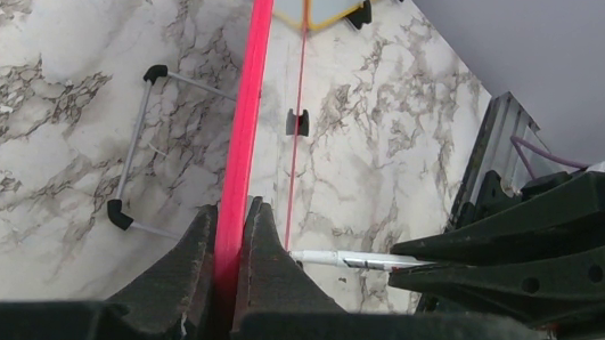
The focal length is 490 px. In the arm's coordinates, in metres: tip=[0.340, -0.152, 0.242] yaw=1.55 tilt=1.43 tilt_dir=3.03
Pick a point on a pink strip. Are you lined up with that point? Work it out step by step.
Pink strip: pixel (253, 70)
Where the gripper would land if lowered straight down: (58, 335)
Error right in the image: about -0.010 m, ignoring height (the point only appears right of the landing spot because of the viewpoint)
Error up in the image: about 0.032 m
Image right, in the arm's axes = (cos(yaw), sin(yaw)) = (cos(1.55), sin(1.55)) = (0.021, 1.000)
Image up, in the arm's axes = (-sin(yaw), cos(yaw)) = (-1.000, 0.021)
Move = error right * image right + error up * image up = -0.010 * (0.021, 1.000) + 0.032 * (-1.000, 0.021) = (-0.032, -0.009) m
Goal = tip + move = (0.340, -0.152) + (-0.032, -0.009) = (0.308, -0.161) m
Length of the move = sqrt((-0.032)^2 + (-0.009)^2) = 0.033 m
Lined up (within 0.02 m)? 0.033 >= 0.02, so no
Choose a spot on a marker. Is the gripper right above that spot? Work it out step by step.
Marker: pixel (357, 260)
Where the gripper would land if lowered straight down: (58, 335)
Error right in the image: about 0.138 m
Error up in the image: about 0.034 m
Image right, in the arm's axes = (cos(yaw), sin(yaw)) = (cos(1.55), sin(1.55)) = (0.021, 1.000)
Image up, in the arm's axes = (-sin(yaw), cos(yaw)) = (-1.000, 0.021)
Move = error right * image right + error up * image up = 0.138 * (0.021, 1.000) + 0.034 * (-1.000, 0.021) = (-0.031, 0.139) m
Goal = tip + move = (0.340, -0.152) + (-0.031, 0.139) = (0.309, -0.013) m
Length of the move = sqrt((-0.031)^2 + 0.139^2) = 0.142 m
Lined up (within 0.02 m)? 0.142 >= 0.02, so no
